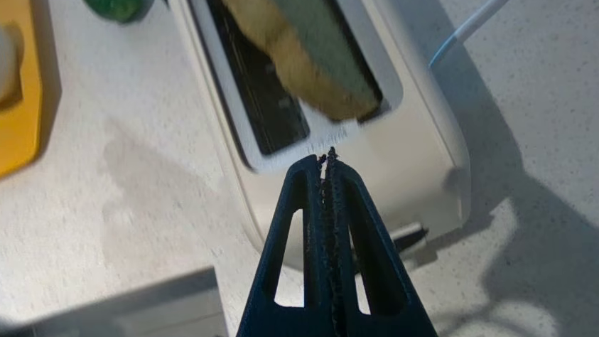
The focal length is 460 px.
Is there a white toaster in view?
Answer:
yes
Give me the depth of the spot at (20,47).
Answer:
~532mm
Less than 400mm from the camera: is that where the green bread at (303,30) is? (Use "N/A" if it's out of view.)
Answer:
yes
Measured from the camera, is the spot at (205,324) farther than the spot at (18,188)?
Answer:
yes
